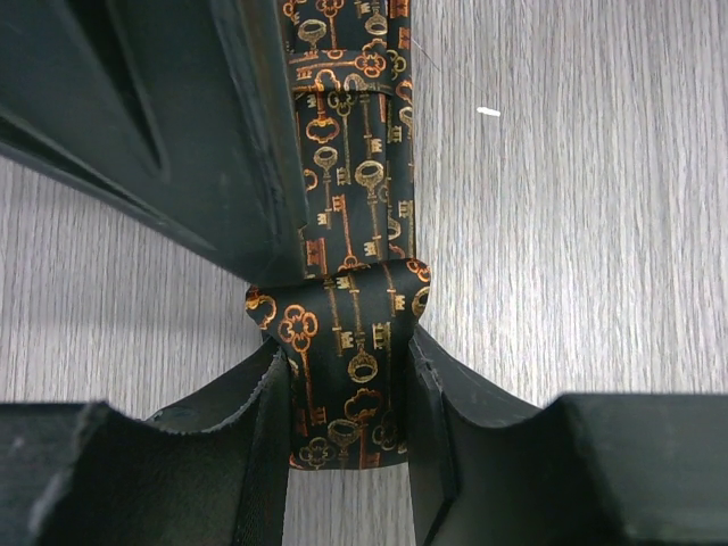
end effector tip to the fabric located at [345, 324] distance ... 4.0 centimetres.
